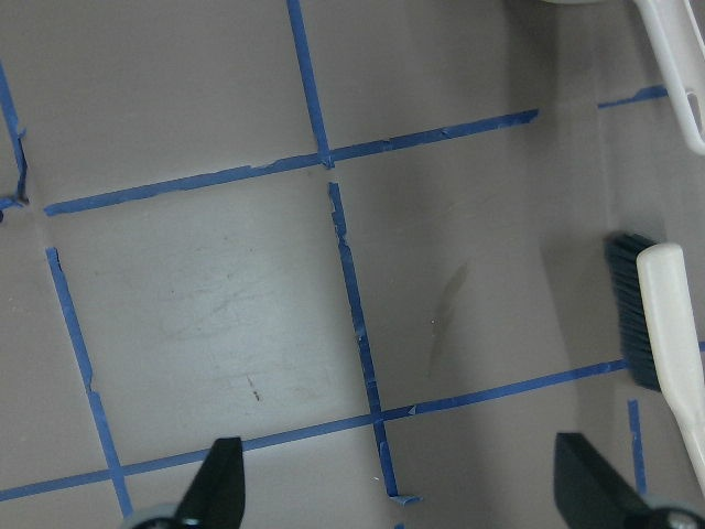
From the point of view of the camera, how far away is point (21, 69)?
0.399 meters

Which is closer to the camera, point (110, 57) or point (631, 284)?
point (110, 57)

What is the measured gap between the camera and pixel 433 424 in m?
0.472

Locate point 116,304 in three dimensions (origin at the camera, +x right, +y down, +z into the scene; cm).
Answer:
(-20.3, 3.2, 43.4)

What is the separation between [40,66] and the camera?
1.313ft

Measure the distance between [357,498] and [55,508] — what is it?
27.3 centimetres

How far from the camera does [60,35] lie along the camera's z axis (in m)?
0.397

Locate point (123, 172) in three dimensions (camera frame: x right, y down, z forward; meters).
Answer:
(-0.189, -0.077, 0.418)

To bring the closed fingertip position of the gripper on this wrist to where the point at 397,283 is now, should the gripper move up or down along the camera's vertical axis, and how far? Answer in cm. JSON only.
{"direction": "up", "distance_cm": 4.2}

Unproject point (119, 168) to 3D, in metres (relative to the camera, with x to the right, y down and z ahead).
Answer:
(-0.193, -0.080, 0.417)

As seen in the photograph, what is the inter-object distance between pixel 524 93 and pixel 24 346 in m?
0.476

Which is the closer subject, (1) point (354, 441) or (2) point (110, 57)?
(2) point (110, 57)

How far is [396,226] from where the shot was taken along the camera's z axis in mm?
441

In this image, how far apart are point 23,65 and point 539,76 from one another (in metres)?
0.416

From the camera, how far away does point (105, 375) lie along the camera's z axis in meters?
0.443

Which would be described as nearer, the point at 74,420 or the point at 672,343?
the point at 672,343

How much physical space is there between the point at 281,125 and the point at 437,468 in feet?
1.119

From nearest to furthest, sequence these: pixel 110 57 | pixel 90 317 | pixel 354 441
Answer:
pixel 110 57 → pixel 90 317 → pixel 354 441

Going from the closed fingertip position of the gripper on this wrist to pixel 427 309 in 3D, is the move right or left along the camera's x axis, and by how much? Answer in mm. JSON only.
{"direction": "right", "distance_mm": 52}

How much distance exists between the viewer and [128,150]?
41.5 centimetres

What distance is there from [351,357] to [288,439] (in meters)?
0.095

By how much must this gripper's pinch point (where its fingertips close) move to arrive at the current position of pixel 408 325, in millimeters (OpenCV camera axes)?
(34, -5, 295)

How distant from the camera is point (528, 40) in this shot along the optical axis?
42.3 cm

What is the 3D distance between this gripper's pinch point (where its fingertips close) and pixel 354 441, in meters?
0.326

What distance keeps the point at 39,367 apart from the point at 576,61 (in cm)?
52.6

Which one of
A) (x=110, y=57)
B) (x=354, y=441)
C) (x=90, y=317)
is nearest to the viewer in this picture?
(x=110, y=57)

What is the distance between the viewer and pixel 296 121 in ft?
1.381
